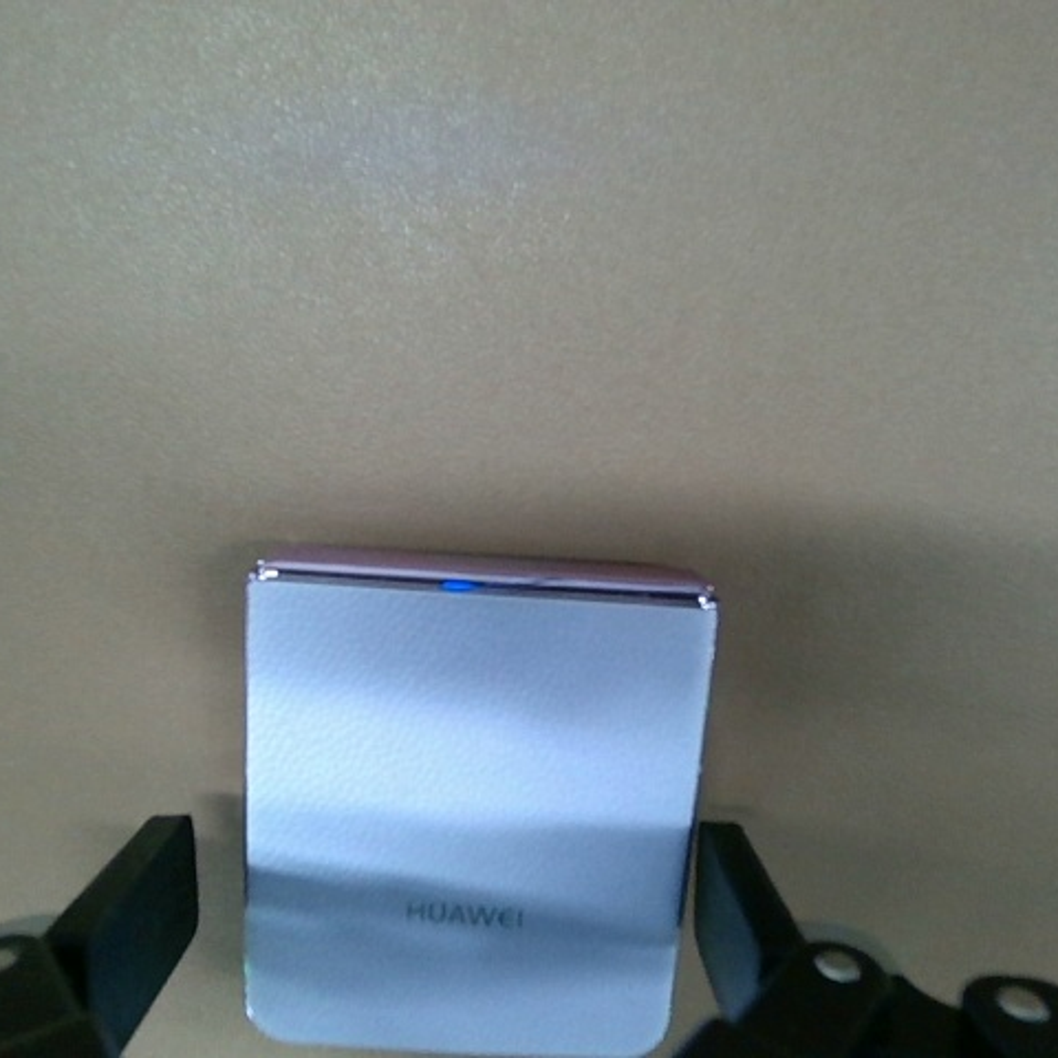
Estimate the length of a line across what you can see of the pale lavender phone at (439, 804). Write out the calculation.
Actual size ≈ 7.1 cm
Endpoints: (246, 794), (693, 819)
Size in the image = √((693 − 246)² + (819 − 794)²) = 448 px
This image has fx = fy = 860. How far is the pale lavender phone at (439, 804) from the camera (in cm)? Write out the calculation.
Distance = focal length × actual size / size in the image = 860 × 7.1 / 448 = 13.6 cm
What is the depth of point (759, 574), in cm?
14.4
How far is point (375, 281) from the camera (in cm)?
13.7
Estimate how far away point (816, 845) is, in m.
0.15
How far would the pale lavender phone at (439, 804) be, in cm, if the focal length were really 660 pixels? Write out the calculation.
Distance = focal length × actual size / size in the image = 660 × 7.1 / 448 = 10.5 cm
